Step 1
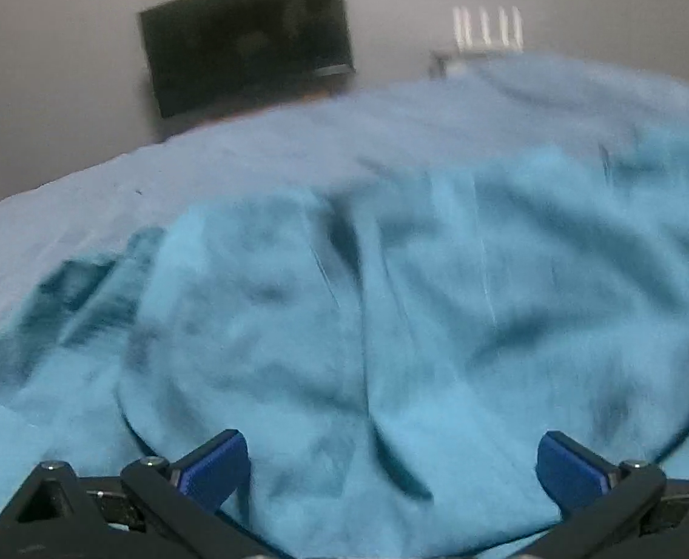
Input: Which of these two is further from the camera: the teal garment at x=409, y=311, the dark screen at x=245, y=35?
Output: dark screen
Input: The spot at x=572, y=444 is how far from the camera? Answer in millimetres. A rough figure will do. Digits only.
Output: 110
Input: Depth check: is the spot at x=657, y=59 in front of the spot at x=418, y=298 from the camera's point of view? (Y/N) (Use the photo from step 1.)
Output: N
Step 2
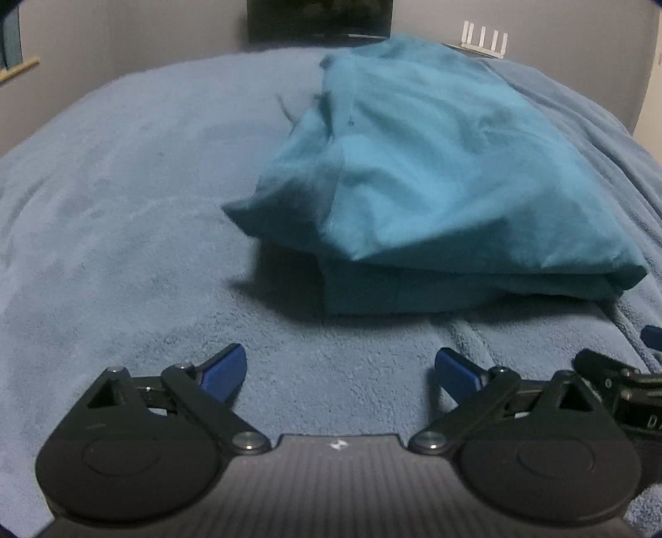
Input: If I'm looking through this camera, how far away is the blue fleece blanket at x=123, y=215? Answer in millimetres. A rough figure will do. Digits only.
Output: 198
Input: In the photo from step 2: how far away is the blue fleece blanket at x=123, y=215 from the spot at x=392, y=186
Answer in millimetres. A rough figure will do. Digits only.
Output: 205
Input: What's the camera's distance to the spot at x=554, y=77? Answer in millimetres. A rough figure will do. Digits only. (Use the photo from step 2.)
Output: 1351
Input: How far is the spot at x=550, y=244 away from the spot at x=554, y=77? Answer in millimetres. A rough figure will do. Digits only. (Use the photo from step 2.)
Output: 2242
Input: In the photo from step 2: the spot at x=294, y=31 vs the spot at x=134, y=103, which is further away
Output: spot at x=294, y=31
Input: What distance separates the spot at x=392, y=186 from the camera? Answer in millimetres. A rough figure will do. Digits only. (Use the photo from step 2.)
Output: 170
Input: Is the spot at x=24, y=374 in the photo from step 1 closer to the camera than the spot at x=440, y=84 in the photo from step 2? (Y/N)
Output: Y
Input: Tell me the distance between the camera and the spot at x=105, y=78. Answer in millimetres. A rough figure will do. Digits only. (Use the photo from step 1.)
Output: 1586
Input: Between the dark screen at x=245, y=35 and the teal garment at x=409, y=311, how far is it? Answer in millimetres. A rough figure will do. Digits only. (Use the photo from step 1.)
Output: 1619
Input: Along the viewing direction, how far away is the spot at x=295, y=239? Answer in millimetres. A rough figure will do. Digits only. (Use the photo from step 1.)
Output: 283
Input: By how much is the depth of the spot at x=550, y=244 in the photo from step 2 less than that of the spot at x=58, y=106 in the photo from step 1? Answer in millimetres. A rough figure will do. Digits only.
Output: 1436
